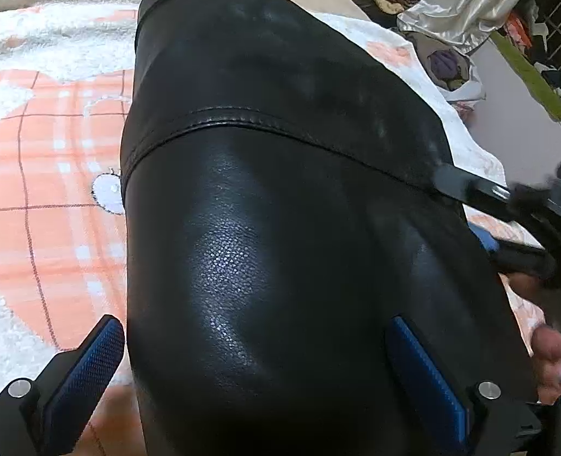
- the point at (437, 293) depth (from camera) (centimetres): 12.8
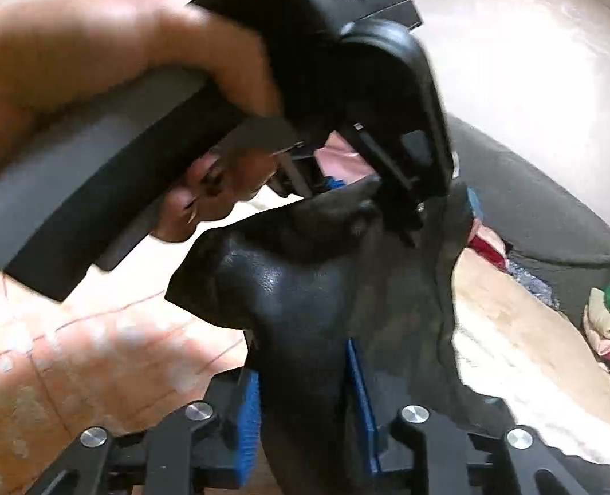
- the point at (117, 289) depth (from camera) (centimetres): 24.8
